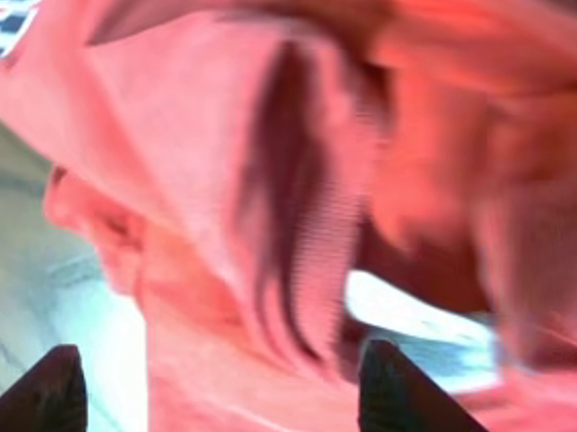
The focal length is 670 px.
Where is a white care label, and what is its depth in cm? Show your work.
Position in the image: (440, 338)
Endpoints: (347, 305), (500, 372)
Apparent size = √((500 − 347)² + (372 − 305)²) = 167 px
Real size ≈ 4.0 cm
Distance from the camera = focal length × real size / apparent size = 670 × 4.0 / 167 = 16.0 cm
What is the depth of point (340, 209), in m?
0.17
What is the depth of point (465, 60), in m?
0.18
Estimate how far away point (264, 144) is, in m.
0.17
